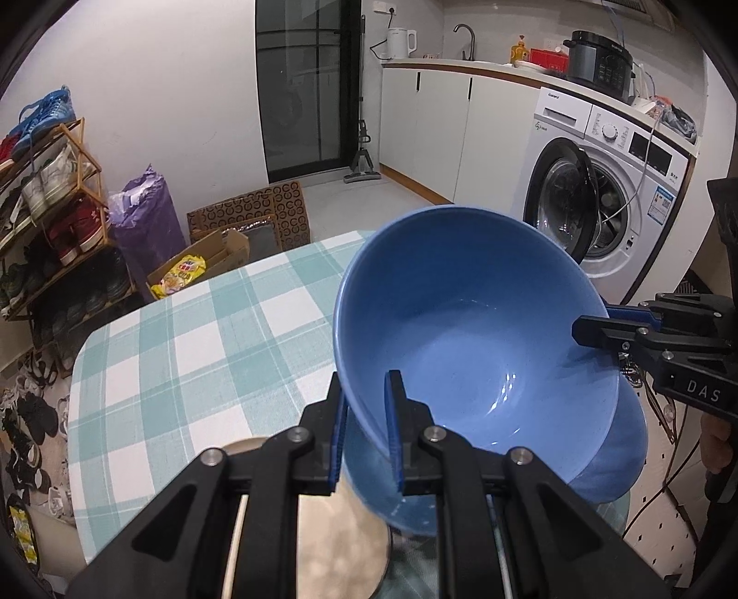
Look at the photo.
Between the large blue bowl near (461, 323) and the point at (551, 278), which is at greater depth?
large blue bowl near (461, 323)
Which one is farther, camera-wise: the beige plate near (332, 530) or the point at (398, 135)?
point at (398, 135)
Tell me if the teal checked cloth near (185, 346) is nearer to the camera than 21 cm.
no
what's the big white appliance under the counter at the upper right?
a front-loading washing machine
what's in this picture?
a gripper's view of a blue bowl being held up over a table with a checked cloth, in a home with shoes and a kitchen counter in the background.
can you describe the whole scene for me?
black gripper jaws reach in from the bottom, and another gripper at the right holds a blue bowl tilted over a table with a checked cloth, with more blue and a round cream-colored item below it. on the left there's a rack full of shoes with more shoes on the floor, plus a purple bag and a cardboard box. at the back there's a dark glass door and a white kitchen counter with appliances.
